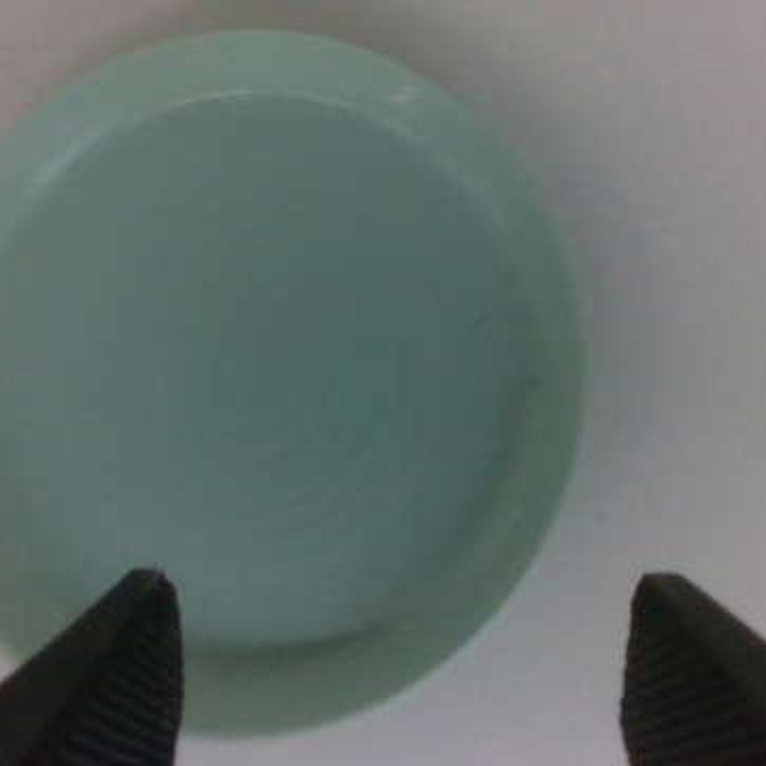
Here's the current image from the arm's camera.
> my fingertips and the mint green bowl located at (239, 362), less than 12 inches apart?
Yes
